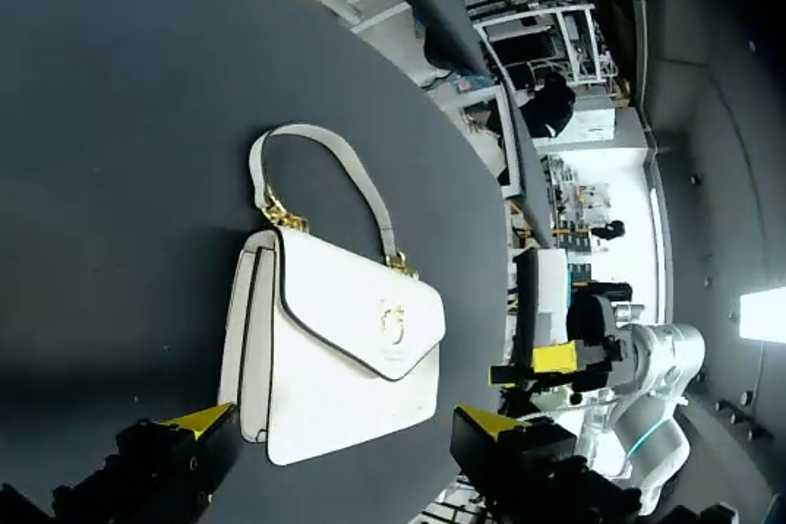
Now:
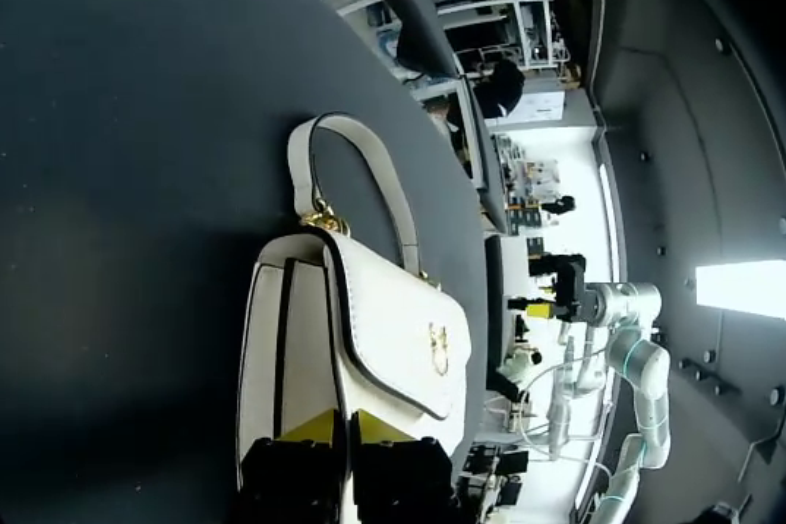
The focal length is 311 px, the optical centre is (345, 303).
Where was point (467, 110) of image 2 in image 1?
[506, 116]
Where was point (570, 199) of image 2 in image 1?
[619, 224]
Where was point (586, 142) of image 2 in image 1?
[637, 165]
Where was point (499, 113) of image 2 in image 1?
[550, 132]
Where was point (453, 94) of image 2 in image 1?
[492, 100]
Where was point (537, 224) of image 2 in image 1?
[587, 250]
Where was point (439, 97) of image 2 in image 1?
[479, 103]
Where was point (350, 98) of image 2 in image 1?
[275, 43]
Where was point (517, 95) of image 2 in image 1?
[568, 113]
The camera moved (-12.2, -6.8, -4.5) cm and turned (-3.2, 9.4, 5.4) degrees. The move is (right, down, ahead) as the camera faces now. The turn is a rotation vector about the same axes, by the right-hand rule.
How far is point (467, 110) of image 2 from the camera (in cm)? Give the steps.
Same point in image 1: (506, 116)
Lens distortion: too large to triangulate
Depth by eye ≈ 134.7 cm
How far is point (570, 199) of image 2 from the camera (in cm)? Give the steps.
Same point in image 1: (619, 224)
Lens distortion: too large to triangulate
Depth by eye ≈ 327.3 cm
